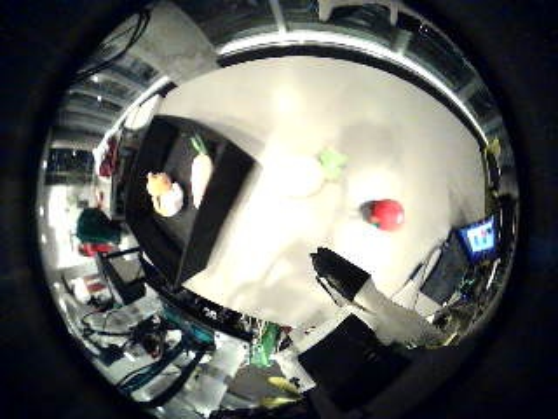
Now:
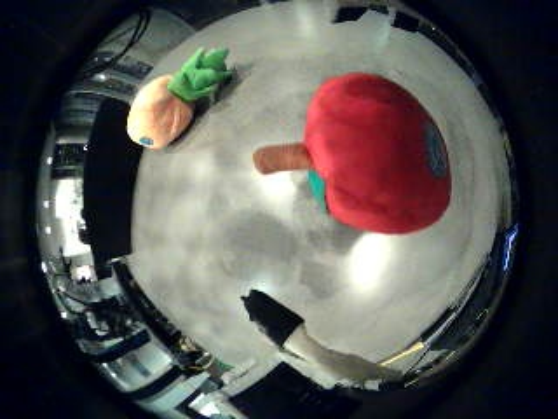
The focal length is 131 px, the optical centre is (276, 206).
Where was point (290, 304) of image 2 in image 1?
[359, 261]
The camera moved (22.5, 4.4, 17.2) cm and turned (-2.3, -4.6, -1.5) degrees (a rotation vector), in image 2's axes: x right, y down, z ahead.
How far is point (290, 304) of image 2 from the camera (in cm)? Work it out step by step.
Match in image 1: (359, 261)
Lens distortion: too large to triangulate
Depth ~ 10.8 cm
